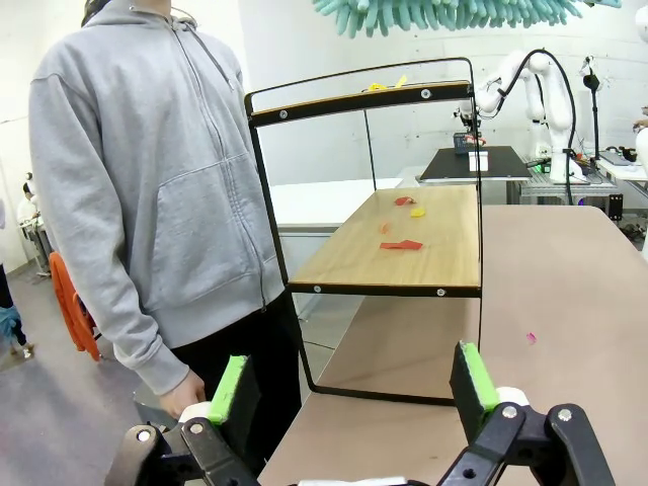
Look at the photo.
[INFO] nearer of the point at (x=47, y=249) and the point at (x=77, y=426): point at (x=77, y=426)
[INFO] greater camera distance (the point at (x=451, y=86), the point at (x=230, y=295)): point at (x=230, y=295)
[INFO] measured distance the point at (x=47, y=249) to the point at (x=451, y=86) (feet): 14.8
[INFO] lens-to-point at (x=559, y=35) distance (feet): 8.4
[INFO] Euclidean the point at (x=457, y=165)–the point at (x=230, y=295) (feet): 6.0
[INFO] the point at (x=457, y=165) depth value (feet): 6.7
